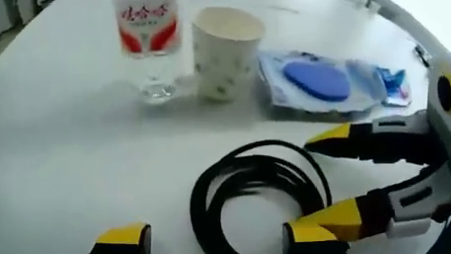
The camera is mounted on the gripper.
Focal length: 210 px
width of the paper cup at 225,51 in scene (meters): 0.053
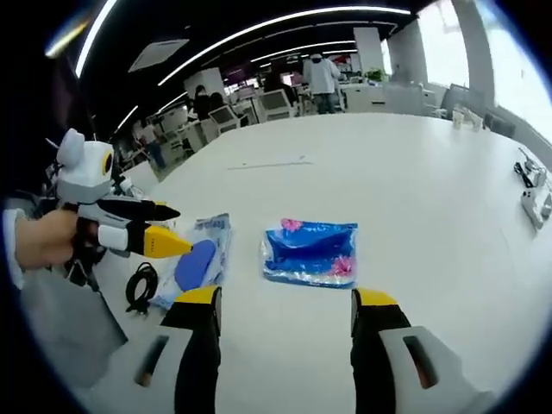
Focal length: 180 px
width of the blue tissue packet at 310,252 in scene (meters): 0.133
